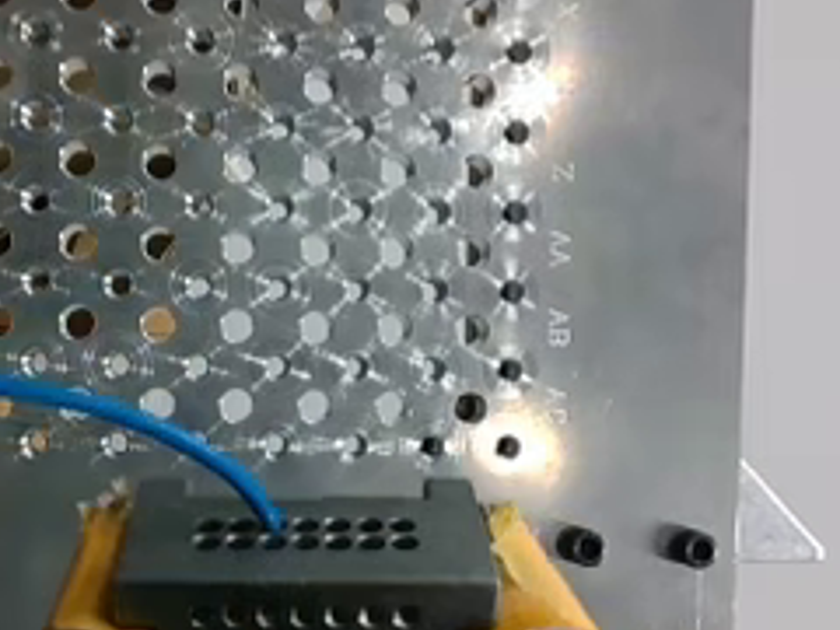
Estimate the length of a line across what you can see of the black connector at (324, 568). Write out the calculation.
Real size ≈ 3.9 cm
Endpoints: (120, 568), (495, 568)
Size in the image = 495 − 120 = 375 px
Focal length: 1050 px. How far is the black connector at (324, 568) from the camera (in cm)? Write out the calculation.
Distance = focal length × real size / size in the image = 1050 × 3.9 / 375 = 10.9 cm
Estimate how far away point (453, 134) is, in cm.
26.7
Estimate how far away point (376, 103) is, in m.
0.27
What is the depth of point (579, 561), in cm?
27.0
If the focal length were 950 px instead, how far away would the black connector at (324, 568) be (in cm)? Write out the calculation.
Distance = focal length × real size / size in the image = 950 × 3.9 / 375 = 9.9 cm
